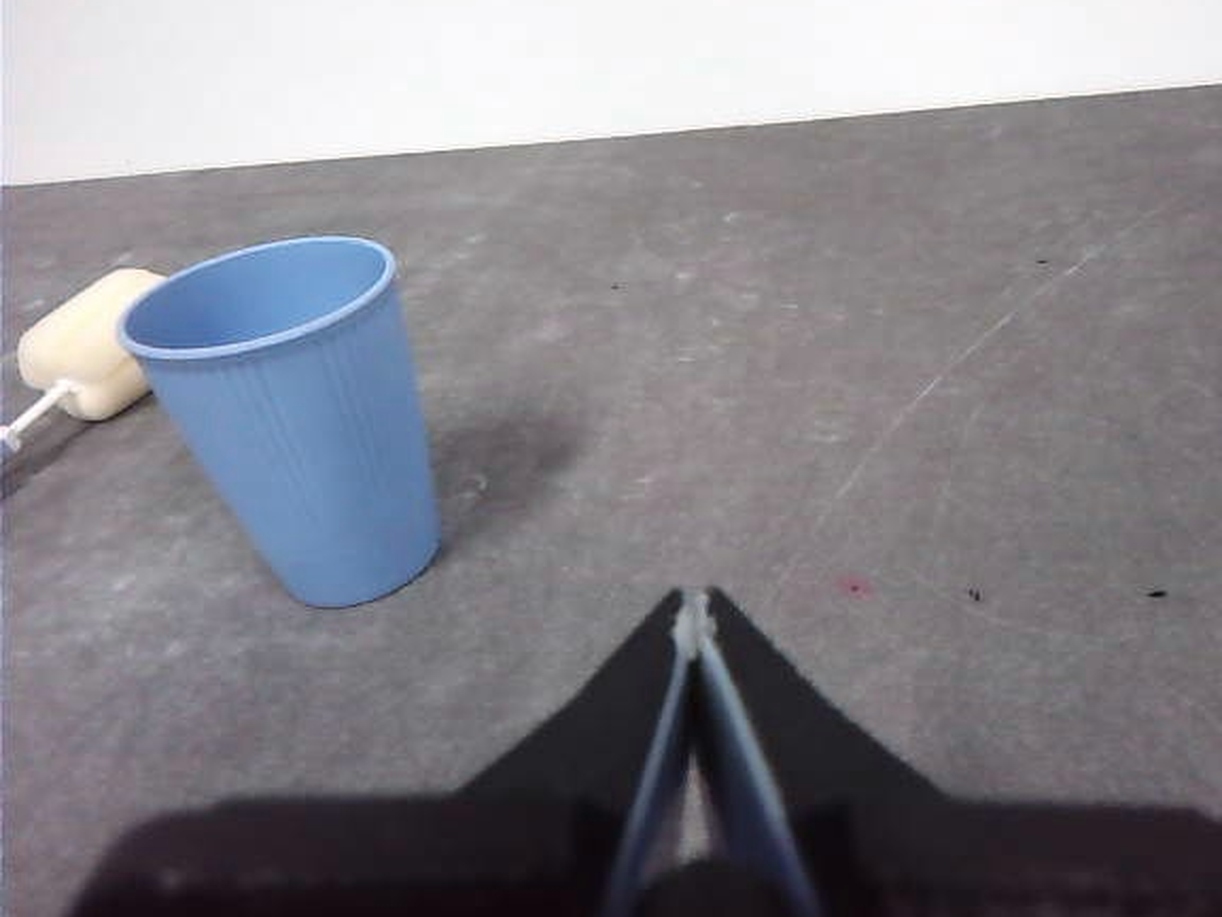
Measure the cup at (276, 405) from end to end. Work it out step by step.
True size: about 11.8 cm
Edges: (248, 249), (314, 606)
Size in the image = sqrt((314 - 248)^2 + (606 - 249)^2) = 363 px
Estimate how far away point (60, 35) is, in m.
0.760
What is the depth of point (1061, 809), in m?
0.058
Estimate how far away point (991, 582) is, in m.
0.296
